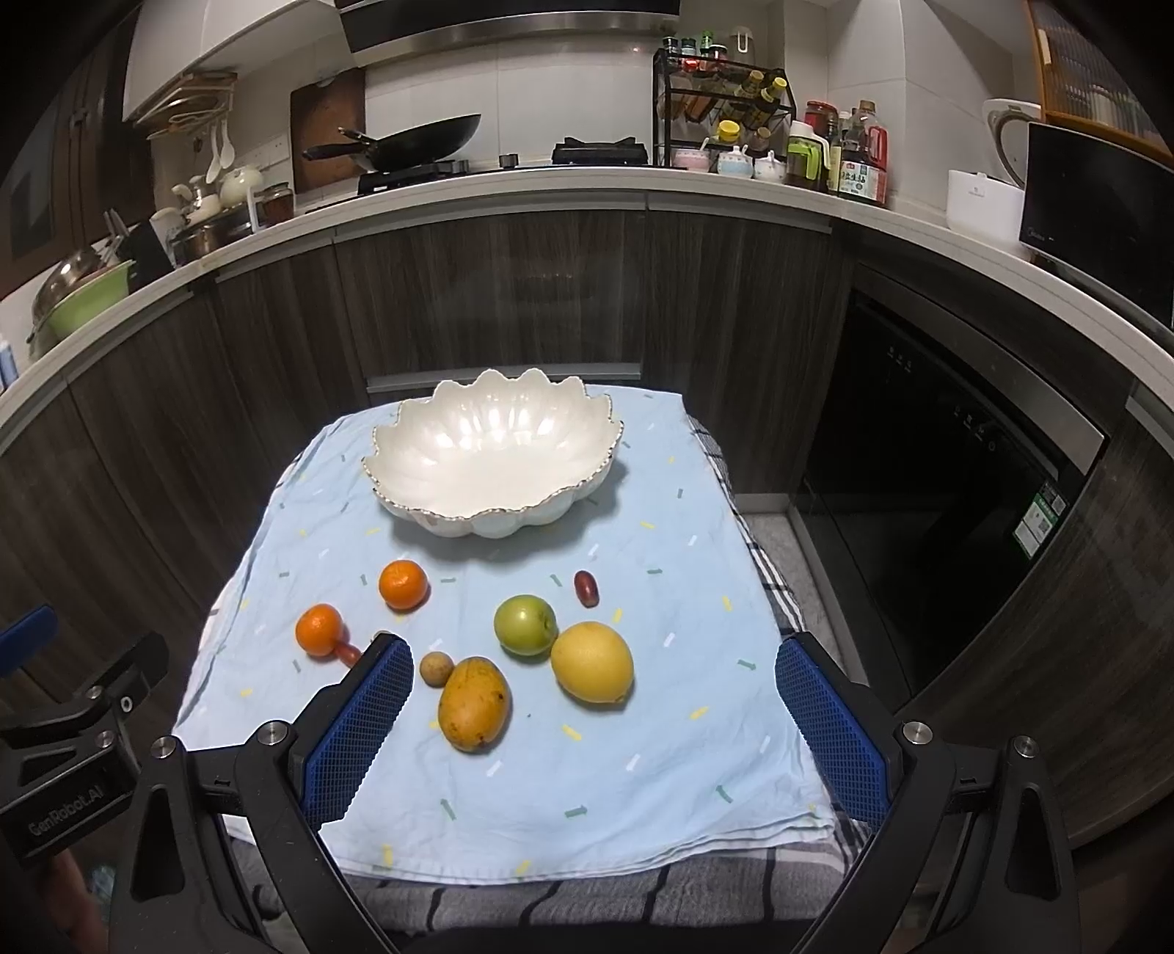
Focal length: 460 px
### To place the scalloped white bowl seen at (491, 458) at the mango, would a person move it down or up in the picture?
Down

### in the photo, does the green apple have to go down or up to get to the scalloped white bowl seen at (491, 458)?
Up

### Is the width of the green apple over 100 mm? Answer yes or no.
No

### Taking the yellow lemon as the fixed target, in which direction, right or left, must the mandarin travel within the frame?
Right

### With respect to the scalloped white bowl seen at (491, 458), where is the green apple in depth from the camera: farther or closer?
Closer

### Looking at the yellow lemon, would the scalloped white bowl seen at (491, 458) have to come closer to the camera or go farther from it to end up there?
Closer

